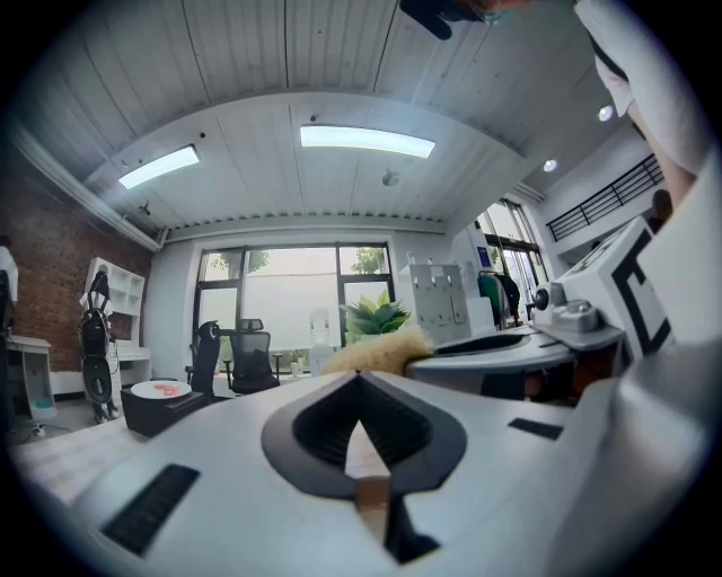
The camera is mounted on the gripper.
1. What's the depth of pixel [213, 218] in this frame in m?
About 2.16 m.
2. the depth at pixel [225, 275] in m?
About 2.49 m.
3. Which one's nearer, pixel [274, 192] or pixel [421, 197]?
Pixel [274, 192].
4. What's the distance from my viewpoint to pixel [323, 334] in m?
About 2.05 m.
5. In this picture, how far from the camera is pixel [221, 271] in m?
About 2.50 m.
